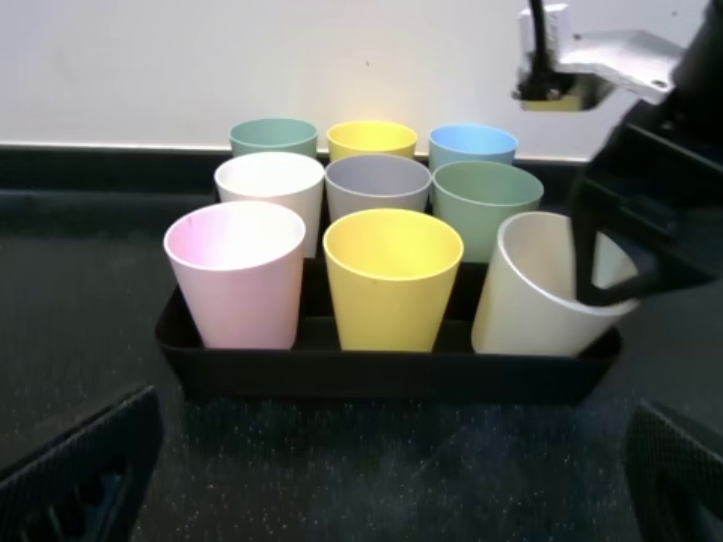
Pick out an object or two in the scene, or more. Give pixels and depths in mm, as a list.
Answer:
- cream cup [536, 291]: 238 mm
- black tray [393, 371]: 264 mm

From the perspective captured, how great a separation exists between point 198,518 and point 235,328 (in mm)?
93

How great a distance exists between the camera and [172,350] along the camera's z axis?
10.06 inches

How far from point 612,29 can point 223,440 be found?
1.458 feet

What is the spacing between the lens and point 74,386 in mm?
285

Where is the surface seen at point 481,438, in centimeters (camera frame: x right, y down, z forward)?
(6.4, 9.0, 26.1)

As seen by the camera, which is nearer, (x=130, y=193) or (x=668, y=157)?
(x=668, y=157)

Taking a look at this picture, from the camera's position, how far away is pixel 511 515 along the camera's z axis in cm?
22.5

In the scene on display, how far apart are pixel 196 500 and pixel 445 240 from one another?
18.4 cm

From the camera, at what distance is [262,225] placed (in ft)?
0.953

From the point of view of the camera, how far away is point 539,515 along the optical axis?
225 millimetres

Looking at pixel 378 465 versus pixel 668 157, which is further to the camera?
pixel 378 465

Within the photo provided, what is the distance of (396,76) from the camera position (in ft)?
1.423

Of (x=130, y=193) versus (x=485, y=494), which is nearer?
(x=485, y=494)

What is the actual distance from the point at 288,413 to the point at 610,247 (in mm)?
189

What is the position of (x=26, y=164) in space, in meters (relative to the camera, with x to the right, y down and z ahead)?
(-0.319, -0.101, 0.465)

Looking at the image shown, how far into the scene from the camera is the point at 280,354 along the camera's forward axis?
25.8 cm

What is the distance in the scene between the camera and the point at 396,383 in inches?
10.65
